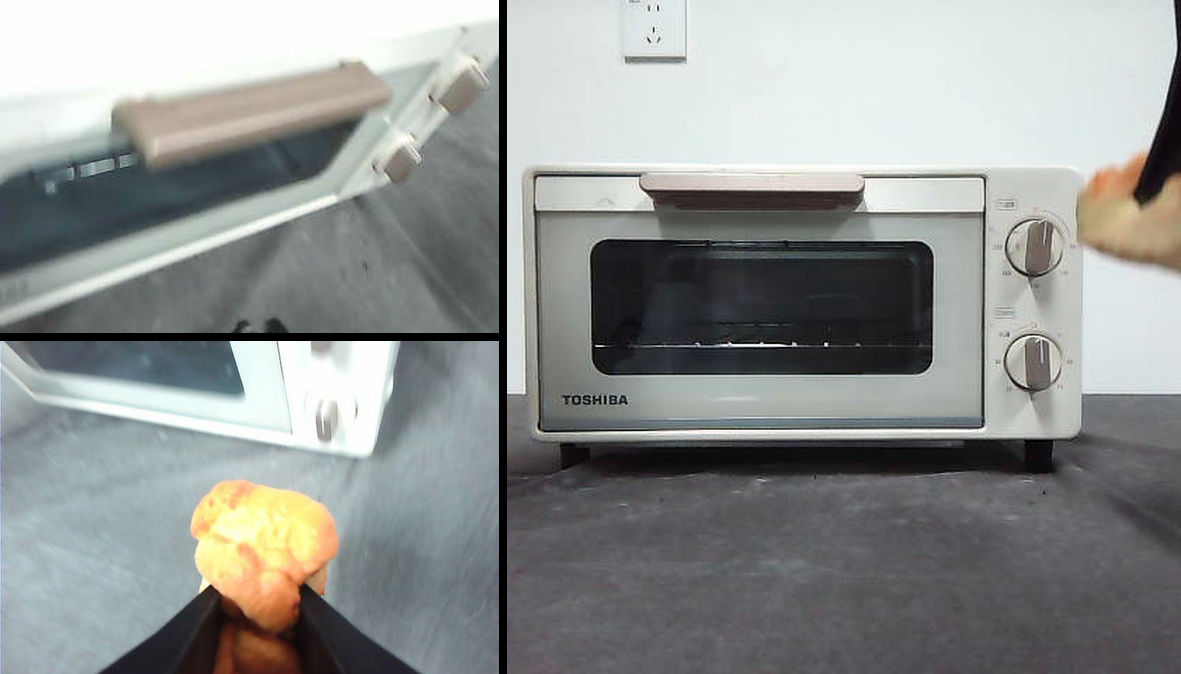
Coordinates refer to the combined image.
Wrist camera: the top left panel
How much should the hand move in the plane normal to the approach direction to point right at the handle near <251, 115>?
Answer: 0.4 cm left, 1.1 cm up.
